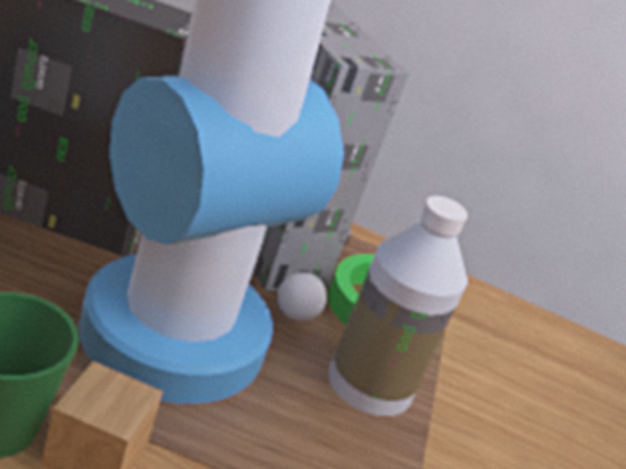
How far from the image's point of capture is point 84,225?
75.2 cm

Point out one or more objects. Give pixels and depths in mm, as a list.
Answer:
- cup (2, 348): 583 mm
- ball (301, 297): 735 mm
- box (54, 92): 698 mm

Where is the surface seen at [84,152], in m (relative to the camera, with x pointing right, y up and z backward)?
(-0.180, 0.065, -0.719)

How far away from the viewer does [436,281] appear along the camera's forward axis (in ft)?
2.08

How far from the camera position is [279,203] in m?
0.59

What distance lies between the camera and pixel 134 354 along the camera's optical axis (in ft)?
2.03

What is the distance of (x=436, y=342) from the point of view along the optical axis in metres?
0.67

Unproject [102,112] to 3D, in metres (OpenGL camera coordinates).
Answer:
(-0.162, 0.094, -0.699)

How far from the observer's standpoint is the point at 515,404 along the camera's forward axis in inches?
29.80

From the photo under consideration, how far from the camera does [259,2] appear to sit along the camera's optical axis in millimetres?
520

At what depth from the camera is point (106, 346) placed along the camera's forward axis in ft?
2.06
